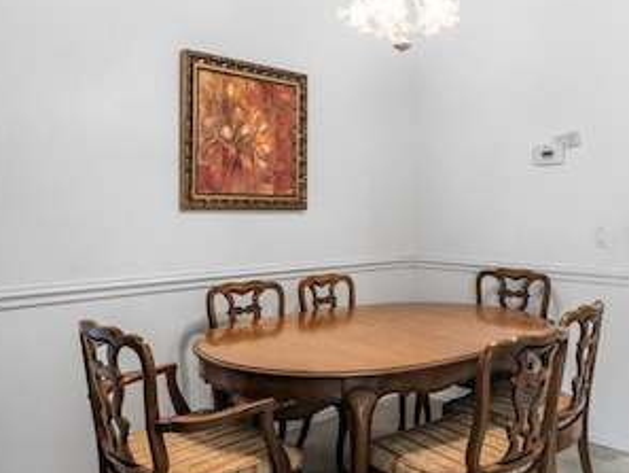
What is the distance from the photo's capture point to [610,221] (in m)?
3.06

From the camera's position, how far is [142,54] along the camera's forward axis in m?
2.94

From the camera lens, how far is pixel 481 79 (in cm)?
368

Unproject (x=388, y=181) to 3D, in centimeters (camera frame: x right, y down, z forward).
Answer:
(52, -39, 411)

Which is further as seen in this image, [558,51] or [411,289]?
[411,289]

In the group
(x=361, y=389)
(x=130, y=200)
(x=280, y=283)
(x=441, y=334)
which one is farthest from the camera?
(x=280, y=283)

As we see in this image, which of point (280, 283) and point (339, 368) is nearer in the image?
point (339, 368)

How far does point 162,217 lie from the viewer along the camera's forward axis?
3.07 metres

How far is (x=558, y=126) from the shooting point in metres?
3.28

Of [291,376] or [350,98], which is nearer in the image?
[291,376]

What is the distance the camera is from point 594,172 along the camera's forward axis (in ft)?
10.2

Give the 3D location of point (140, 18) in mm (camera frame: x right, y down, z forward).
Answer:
(-829, -1060, 2925)

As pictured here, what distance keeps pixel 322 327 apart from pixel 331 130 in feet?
5.13

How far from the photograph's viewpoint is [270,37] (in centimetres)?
347

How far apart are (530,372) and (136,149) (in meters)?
2.07

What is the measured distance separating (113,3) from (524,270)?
2.55m

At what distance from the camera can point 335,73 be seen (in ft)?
12.5

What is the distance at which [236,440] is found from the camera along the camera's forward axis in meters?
2.12

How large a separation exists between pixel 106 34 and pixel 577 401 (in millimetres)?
2546

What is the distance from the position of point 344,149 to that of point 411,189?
0.65 metres

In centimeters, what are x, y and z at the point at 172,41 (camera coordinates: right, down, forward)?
(-70, -99, 304)

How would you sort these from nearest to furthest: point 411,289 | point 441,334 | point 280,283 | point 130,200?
point 441,334 < point 130,200 < point 280,283 < point 411,289

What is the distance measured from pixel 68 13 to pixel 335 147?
5.63 ft
